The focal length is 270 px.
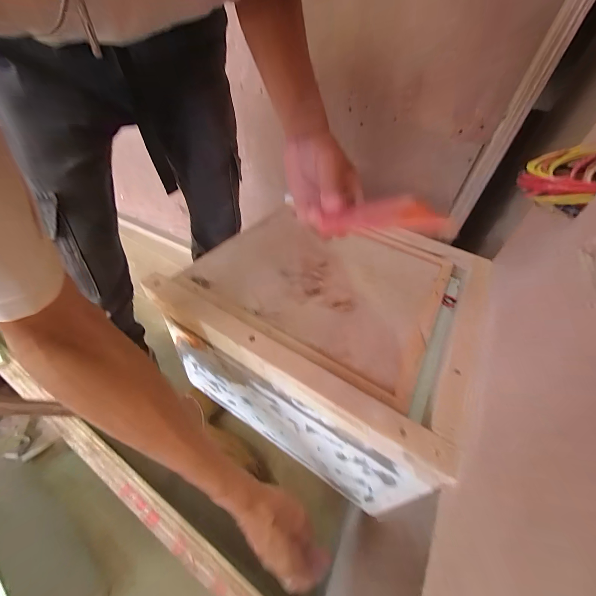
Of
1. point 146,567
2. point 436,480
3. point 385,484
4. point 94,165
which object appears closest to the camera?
point 436,480

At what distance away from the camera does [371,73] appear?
576mm

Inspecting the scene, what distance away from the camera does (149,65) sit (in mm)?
413

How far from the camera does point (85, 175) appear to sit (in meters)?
0.403

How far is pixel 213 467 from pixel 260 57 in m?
0.465

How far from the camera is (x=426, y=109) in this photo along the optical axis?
56.2 cm

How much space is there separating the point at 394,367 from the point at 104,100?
19.94 inches

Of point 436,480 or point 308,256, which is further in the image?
point 308,256

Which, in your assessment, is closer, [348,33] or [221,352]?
[221,352]

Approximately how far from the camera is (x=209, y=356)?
35.8 cm

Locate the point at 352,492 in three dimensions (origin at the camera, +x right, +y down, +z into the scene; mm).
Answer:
(74, 264, 363)

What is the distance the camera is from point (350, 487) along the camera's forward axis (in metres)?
0.357

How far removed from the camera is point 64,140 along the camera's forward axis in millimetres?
366

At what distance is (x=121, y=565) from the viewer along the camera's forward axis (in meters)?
0.522

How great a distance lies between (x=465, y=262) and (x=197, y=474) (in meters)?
0.478

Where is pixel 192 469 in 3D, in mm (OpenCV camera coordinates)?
(-107, 174, 271)

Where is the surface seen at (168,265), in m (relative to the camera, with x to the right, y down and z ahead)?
(-0.596, -0.151, 1.228)

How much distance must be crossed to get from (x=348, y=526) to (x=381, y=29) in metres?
0.963

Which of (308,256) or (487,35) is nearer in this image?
(308,256)

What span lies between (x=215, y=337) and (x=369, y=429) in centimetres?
18.8

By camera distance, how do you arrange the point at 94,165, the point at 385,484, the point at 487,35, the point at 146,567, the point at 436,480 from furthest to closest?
the point at 146,567 > the point at 487,35 > the point at 94,165 > the point at 385,484 > the point at 436,480

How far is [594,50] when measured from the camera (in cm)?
46.3

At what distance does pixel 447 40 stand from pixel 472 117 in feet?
0.466
